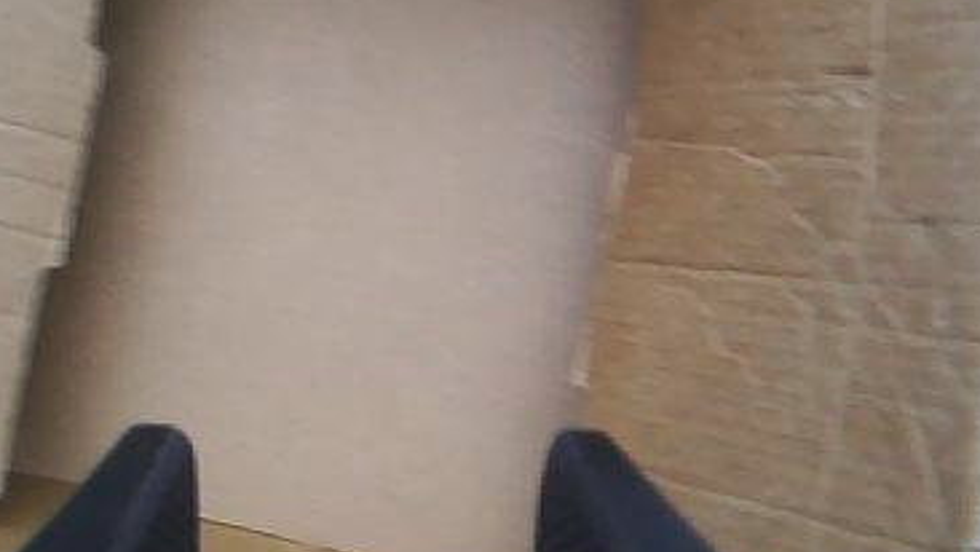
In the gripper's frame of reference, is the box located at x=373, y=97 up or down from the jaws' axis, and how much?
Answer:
Down by 38 millimeters.
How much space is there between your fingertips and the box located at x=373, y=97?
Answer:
Approximately 256 millimeters.
